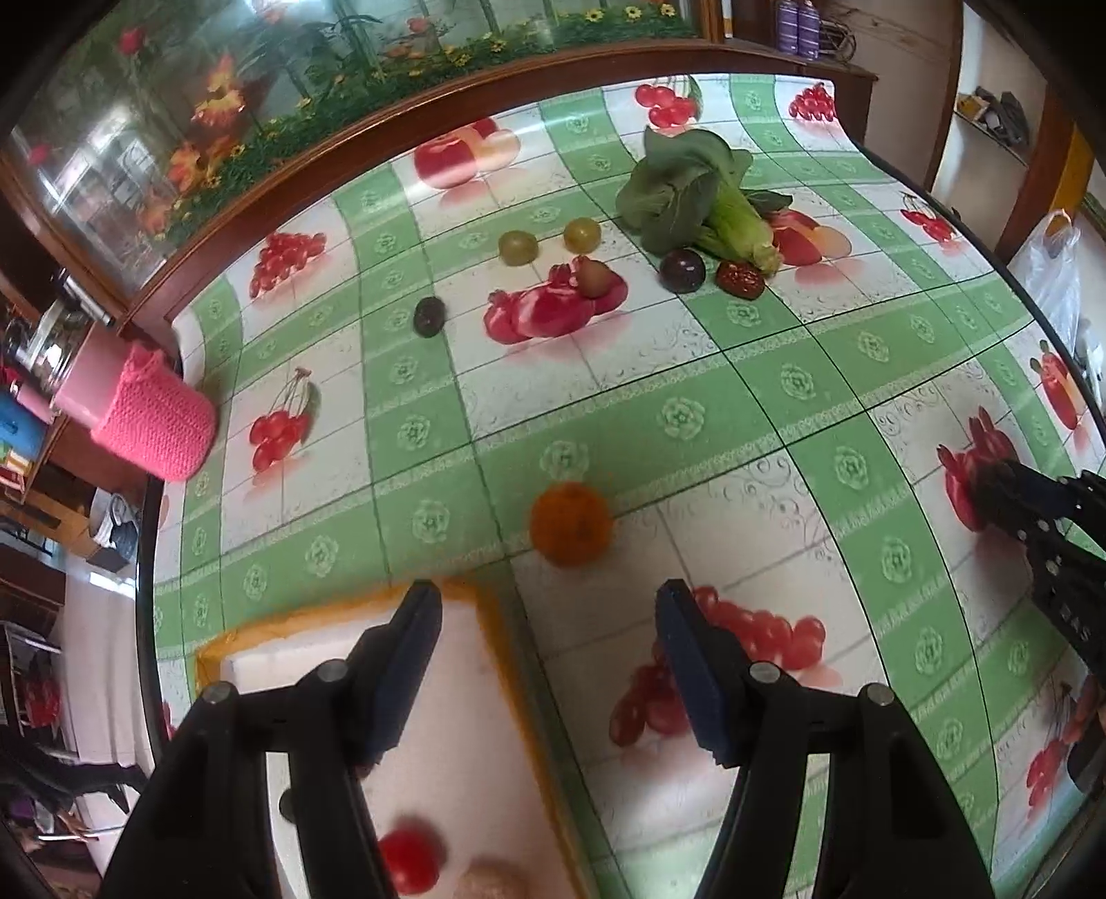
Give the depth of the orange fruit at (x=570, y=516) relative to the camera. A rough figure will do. Approx. 156 millimeters
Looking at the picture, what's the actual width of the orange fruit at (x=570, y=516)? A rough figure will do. Approx. 31 millimeters
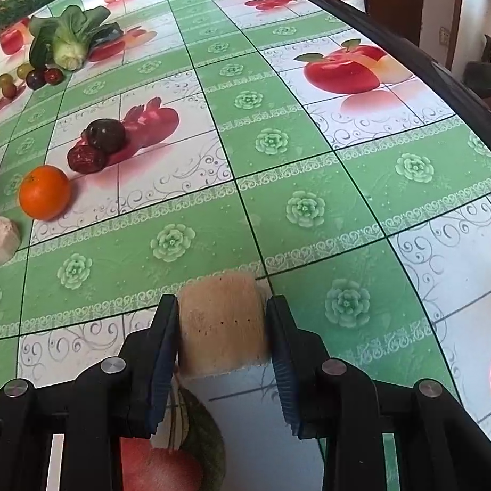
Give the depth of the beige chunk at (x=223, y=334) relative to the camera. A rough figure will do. Approx. 97 millimeters
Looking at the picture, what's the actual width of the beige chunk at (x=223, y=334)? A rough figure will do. Approx. 27 millimeters
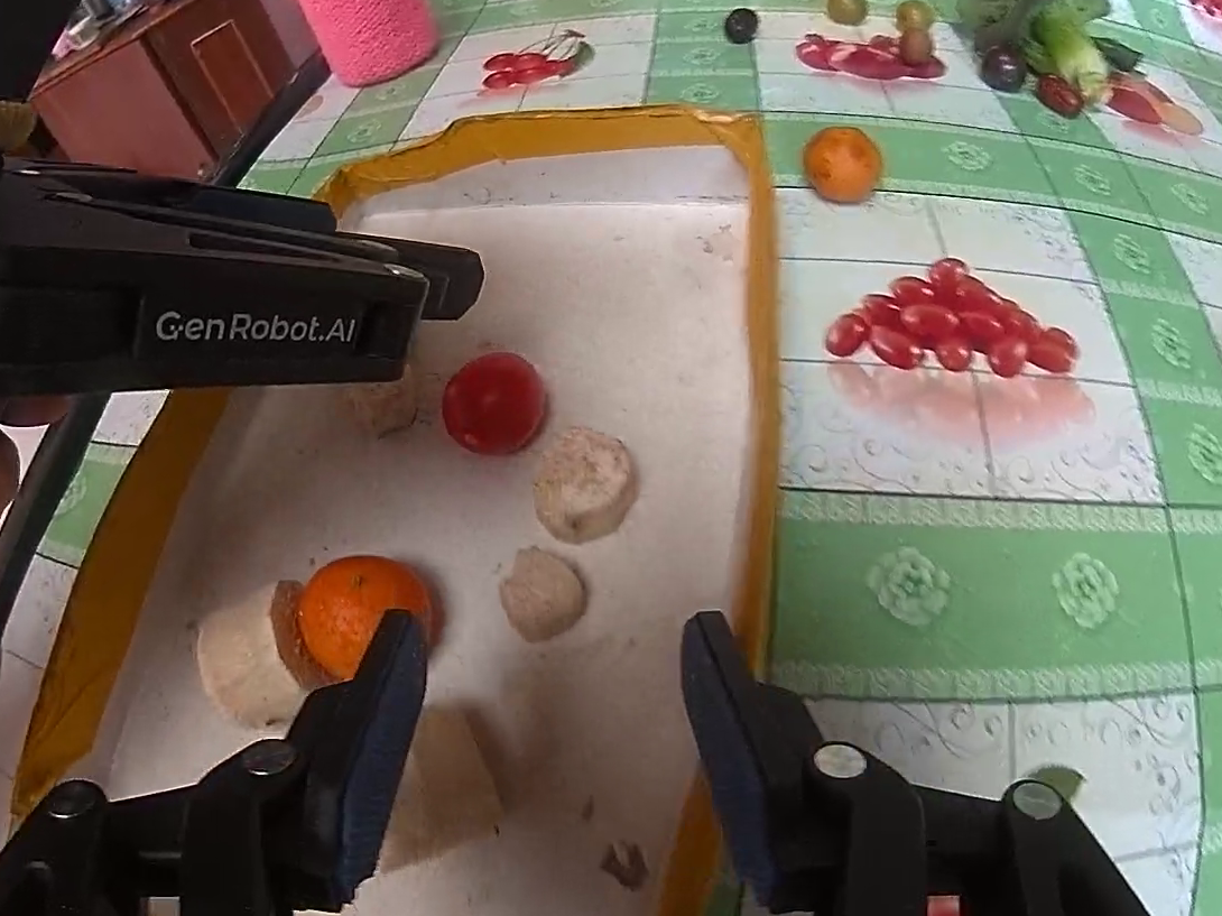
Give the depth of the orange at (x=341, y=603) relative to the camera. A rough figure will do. Approx. 167 millimeters
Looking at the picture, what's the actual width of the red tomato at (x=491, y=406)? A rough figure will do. Approx. 31 millimeters
